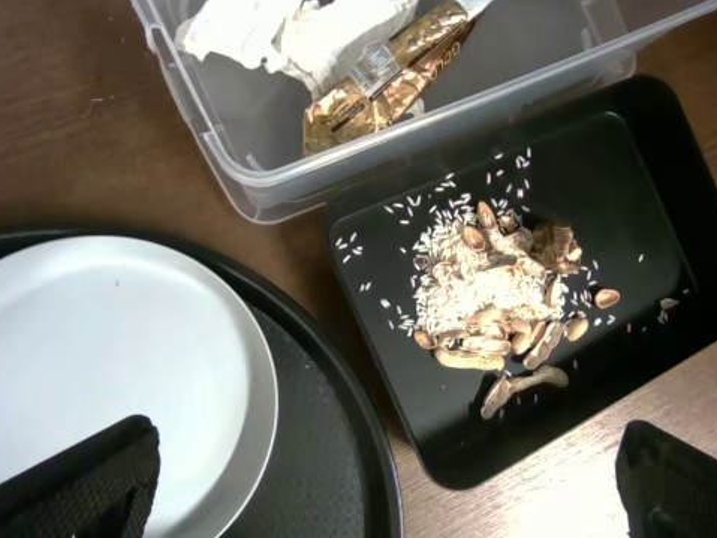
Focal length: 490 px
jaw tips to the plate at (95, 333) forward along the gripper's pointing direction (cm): 16
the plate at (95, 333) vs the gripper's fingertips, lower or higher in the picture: higher
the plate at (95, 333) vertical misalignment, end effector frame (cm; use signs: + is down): 8
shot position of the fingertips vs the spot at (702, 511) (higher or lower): higher
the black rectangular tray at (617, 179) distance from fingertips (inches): 13
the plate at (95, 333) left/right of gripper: left
